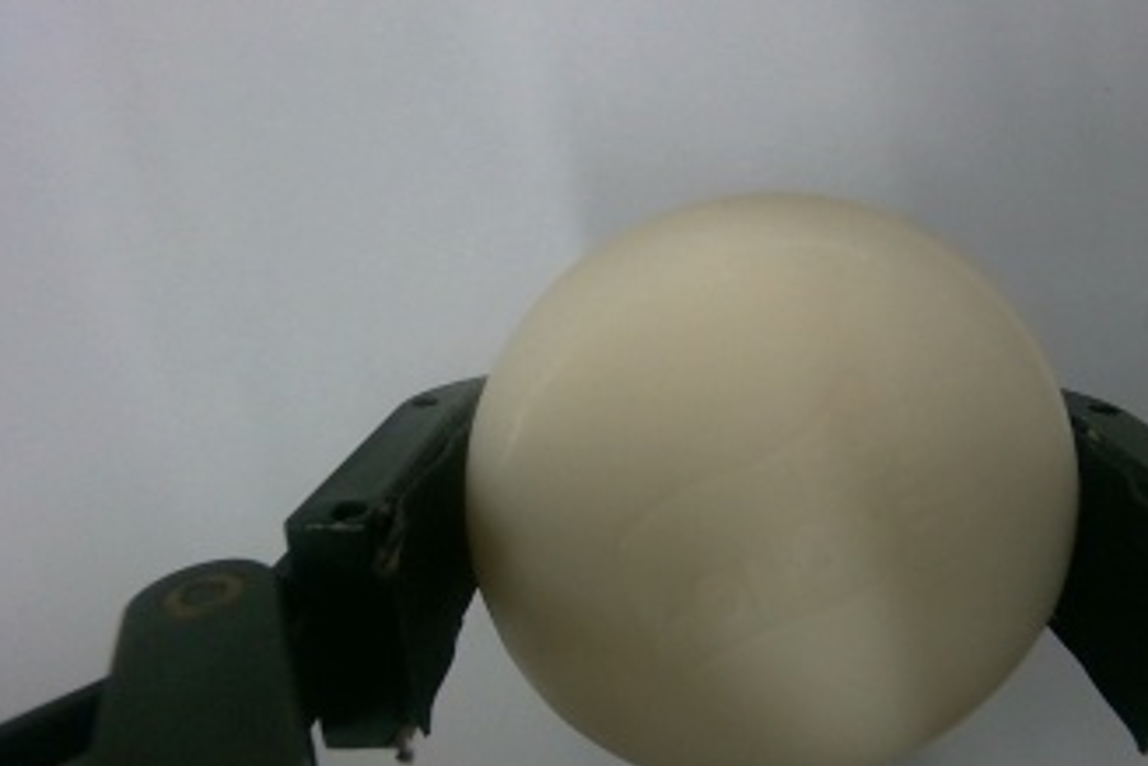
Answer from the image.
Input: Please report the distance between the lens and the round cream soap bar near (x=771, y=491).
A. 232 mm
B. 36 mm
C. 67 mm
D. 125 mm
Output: C.
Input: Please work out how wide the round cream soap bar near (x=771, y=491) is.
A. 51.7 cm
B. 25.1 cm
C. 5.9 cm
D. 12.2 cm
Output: C.
